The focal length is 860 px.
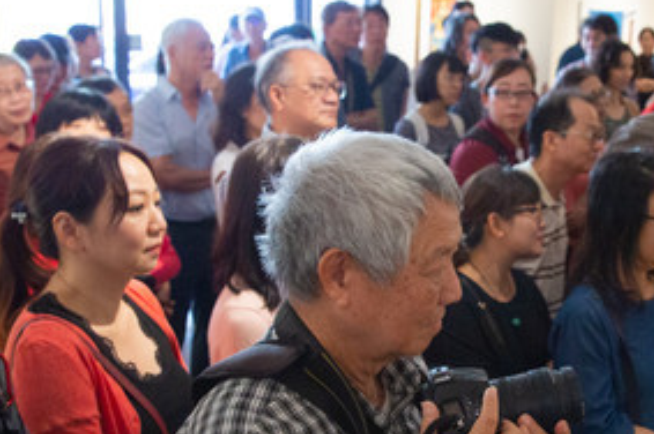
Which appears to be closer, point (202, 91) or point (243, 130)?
point (243, 130)

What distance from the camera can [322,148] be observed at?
1.34 metres

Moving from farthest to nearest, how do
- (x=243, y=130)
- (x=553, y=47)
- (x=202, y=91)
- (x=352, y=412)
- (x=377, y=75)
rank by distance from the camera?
(x=553, y=47) → (x=377, y=75) → (x=202, y=91) → (x=243, y=130) → (x=352, y=412)

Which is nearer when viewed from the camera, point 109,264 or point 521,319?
point 109,264

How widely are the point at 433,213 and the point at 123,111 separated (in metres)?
3.64

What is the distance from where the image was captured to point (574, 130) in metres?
2.98

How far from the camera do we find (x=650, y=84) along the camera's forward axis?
20.8 ft

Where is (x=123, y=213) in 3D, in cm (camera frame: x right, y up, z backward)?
(-43, 1, -196)

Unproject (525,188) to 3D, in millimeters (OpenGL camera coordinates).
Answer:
(562, 83, -2372)

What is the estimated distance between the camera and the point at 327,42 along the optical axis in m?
5.98

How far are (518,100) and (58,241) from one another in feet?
7.92

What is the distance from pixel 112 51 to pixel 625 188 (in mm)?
6939

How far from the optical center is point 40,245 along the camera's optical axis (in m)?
2.02

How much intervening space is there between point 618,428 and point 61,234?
4.57 ft

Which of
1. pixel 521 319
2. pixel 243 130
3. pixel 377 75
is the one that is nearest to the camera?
pixel 521 319

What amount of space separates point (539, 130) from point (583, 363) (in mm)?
1199

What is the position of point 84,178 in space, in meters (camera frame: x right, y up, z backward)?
(-0.52, 0.08, -1.98)

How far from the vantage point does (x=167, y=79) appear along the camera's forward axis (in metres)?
4.45

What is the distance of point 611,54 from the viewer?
5.50m

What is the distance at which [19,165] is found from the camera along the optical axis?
2329mm

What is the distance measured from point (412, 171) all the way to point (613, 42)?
188 inches

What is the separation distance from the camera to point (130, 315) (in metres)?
2.05

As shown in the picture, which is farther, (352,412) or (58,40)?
(58,40)
